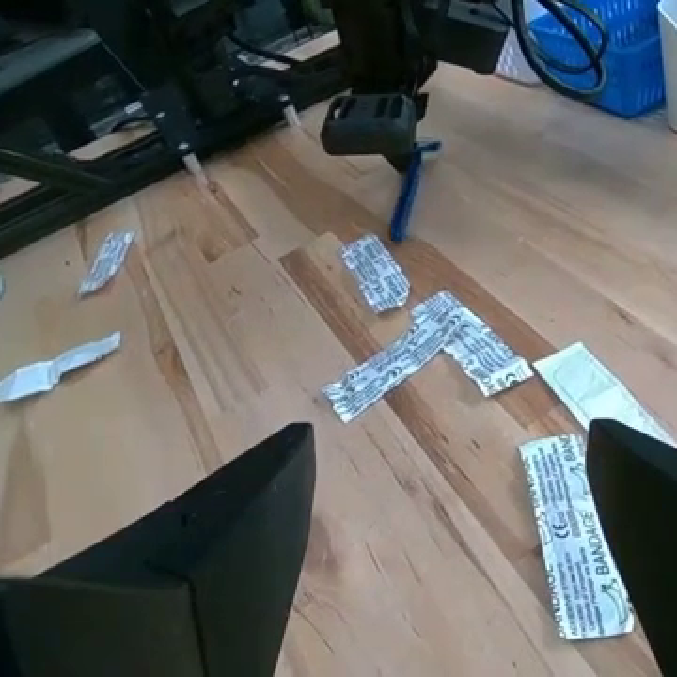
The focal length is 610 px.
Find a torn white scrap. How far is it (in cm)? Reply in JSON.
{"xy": [589, 598], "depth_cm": 22.6}
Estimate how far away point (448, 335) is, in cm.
34.1
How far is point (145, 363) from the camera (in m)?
0.393
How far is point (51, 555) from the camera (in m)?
0.304
